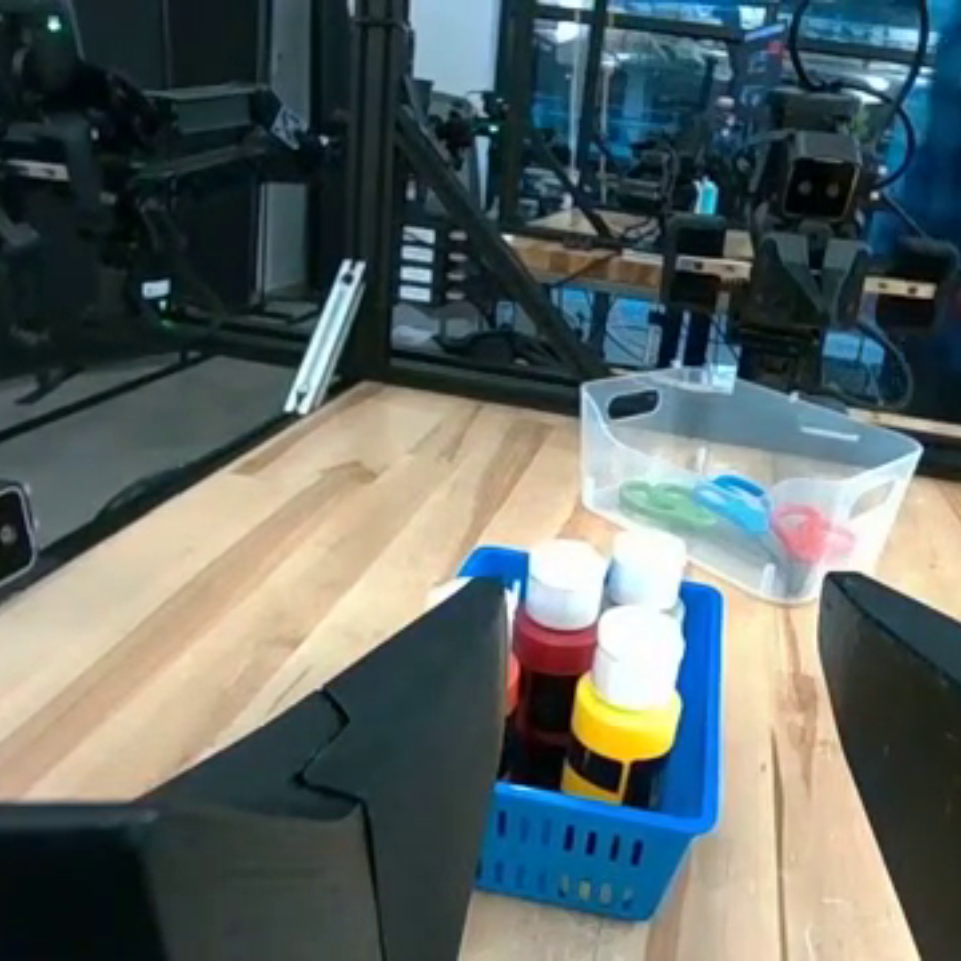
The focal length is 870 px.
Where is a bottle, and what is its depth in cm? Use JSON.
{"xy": [625, 716], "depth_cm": 26.4}
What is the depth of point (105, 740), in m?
0.332
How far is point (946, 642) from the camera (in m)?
0.086
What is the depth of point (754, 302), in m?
0.560
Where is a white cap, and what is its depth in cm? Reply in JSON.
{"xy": [567, 564], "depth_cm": 30.0}
